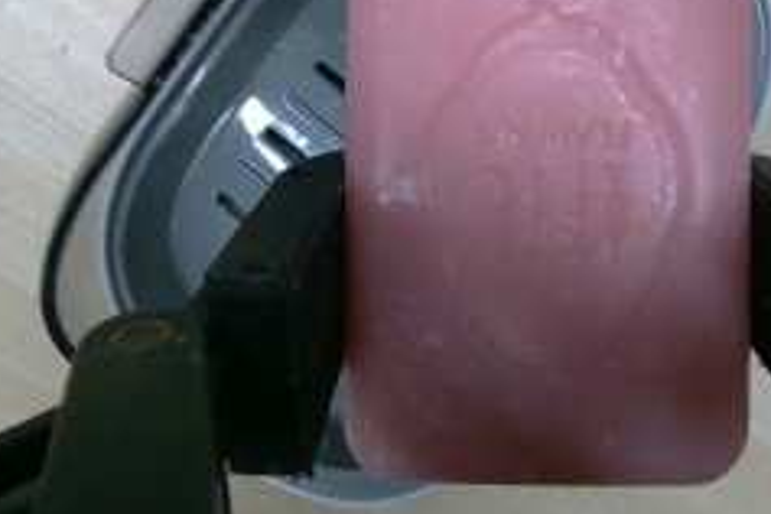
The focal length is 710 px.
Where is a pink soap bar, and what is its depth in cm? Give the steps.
Pixel: (551, 4)
Opposite edges: (349, 186), (746, 190)
Apparent size = √((746 − 349)² + (190 − 186)²) = 397 px
Actual size ≈ 4.7 cm
Distance from the camera = focal length × actual size / apparent size = 710 × 4.7 / 397 = 8.4 cm
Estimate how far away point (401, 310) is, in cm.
8.4
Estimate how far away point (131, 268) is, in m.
0.13
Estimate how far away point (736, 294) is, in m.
0.09
